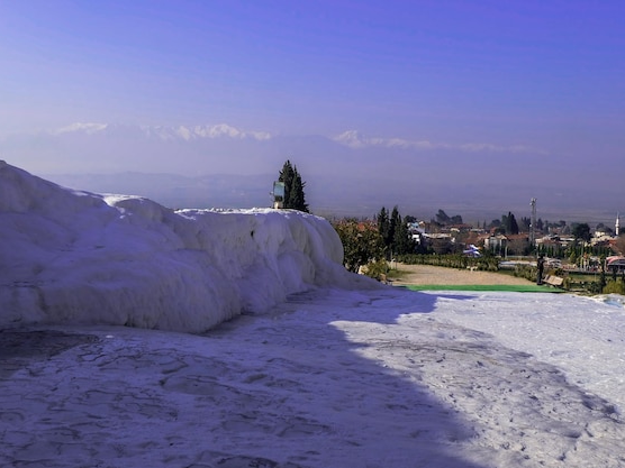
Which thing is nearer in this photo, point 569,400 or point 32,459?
point 32,459

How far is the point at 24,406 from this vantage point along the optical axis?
3.46 meters

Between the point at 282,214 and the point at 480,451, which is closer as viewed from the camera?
the point at 480,451

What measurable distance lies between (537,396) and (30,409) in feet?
12.7

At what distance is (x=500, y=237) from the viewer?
205 ft

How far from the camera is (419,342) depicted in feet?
23.9

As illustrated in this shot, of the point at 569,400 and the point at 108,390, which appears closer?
the point at 108,390

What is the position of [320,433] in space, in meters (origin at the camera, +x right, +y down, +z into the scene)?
(0.05, 1.10, 3.54)

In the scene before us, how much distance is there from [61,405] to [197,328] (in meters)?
3.70

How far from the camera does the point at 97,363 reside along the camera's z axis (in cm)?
436

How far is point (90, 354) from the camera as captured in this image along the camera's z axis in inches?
180

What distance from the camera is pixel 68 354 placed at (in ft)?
14.8

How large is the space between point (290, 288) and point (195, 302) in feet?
14.5

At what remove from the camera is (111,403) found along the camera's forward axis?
12.0 feet

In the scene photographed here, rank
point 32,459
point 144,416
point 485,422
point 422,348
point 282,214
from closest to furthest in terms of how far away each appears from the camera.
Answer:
point 32,459
point 144,416
point 485,422
point 422,348
point 282,214

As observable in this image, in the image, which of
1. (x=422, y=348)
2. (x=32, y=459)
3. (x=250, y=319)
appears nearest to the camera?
(x=32, y=459)

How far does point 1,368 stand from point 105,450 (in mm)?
1480

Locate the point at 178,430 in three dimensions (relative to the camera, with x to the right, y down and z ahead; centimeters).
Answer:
(-70, 102, 335)

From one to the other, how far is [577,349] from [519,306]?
435 cm

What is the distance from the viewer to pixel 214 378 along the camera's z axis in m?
4.37

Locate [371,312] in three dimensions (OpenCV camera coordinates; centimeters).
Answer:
(91, 122, 994)

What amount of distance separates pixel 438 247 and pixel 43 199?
51.6 m

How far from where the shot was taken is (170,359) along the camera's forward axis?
15.2ft
